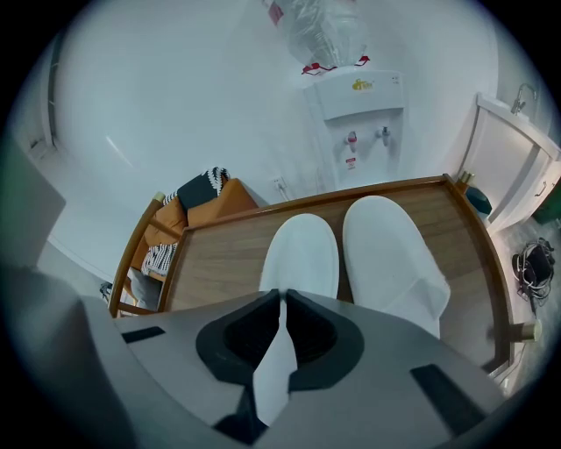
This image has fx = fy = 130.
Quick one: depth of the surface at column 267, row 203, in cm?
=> 99.3
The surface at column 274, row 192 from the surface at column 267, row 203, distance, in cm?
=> 12.4
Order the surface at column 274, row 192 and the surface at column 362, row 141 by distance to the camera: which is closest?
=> surface at column 362, row 141
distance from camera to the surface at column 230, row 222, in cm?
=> 29.0
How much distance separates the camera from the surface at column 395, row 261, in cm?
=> 12.6
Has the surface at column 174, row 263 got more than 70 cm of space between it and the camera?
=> no
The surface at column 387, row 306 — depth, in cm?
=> 12.1
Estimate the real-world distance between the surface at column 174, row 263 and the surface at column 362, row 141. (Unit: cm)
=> 66.3
